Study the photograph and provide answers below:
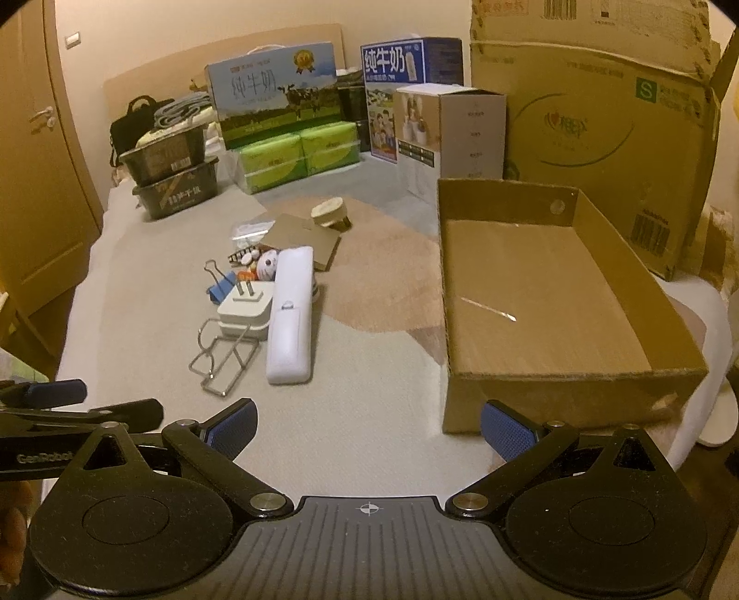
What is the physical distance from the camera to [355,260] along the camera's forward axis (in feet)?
1.349

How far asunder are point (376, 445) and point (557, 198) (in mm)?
410

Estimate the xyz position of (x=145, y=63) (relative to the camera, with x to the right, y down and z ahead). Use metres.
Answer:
(-1.058, -1.216, 1.033)

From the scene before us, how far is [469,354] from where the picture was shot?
286 millimetres

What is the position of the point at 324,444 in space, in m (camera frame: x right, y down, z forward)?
(-0.032, 0.090, 0.238)

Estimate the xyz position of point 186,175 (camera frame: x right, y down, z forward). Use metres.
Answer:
(-0.376, -0.298, 0.597)

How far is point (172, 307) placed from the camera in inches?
14.91

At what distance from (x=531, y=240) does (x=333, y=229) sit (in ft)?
0.874

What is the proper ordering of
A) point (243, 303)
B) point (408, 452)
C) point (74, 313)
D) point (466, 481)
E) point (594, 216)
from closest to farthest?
point (466, 481)
point (408, 452)
point (243, 303)
point (594, 216)
point (74, 313)

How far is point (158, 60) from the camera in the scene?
1058 mm

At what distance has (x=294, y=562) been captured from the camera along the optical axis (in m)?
0.042

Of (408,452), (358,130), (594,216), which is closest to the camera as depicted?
(408,452)

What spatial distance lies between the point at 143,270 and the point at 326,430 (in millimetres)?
421

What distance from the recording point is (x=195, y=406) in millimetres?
268

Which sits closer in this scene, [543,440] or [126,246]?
[543,440]

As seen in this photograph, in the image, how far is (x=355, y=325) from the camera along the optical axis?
32.8 cm

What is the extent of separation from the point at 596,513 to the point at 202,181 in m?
0.778

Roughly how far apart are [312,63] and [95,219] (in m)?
1.519

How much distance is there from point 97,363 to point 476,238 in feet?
1.643

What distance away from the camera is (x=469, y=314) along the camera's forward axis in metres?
0.322

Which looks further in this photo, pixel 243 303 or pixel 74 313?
pixel 74 313

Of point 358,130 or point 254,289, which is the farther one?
point 358,130

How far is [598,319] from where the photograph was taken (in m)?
0.297
